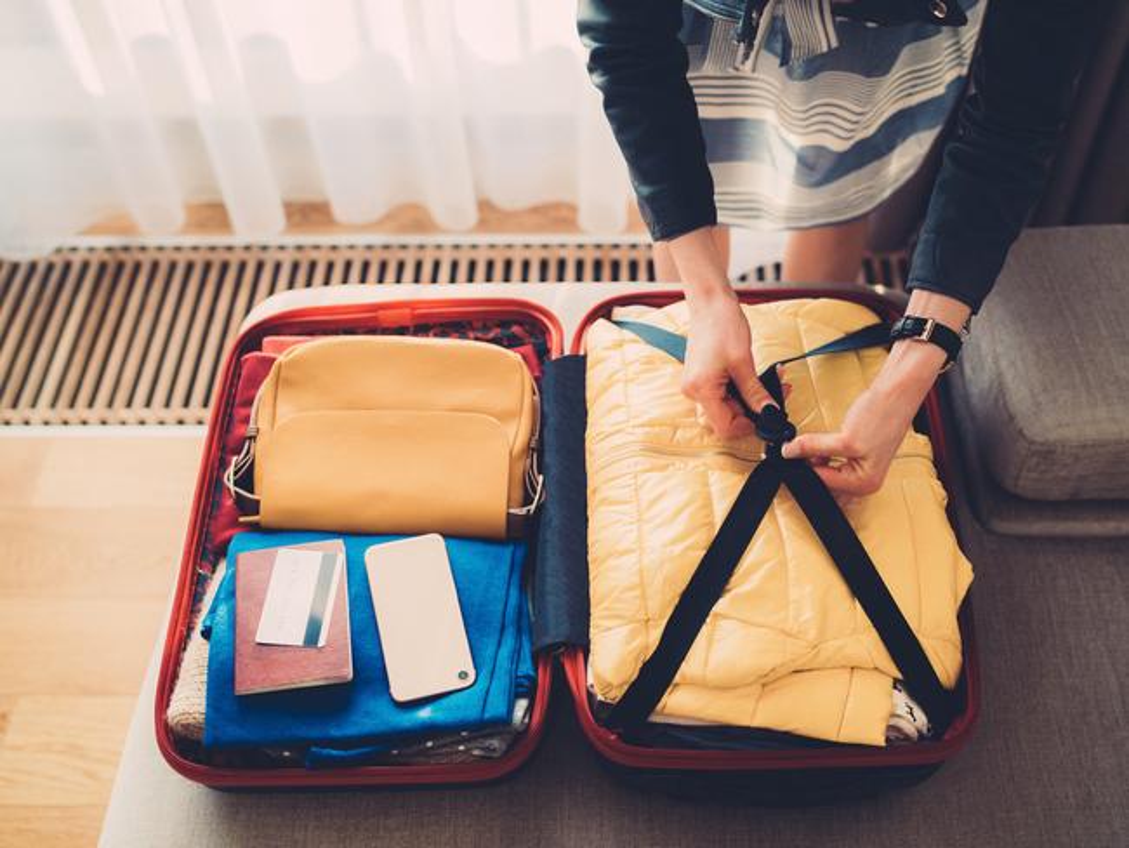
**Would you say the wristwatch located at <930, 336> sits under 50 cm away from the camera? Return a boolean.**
false

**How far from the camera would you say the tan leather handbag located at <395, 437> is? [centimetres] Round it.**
120 cm

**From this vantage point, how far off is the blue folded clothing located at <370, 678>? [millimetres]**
1092 mm

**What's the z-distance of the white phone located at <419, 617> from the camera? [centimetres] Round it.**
111 cm

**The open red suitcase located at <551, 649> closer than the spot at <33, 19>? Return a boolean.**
true

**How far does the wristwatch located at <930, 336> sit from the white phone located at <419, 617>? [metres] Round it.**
0.46 m

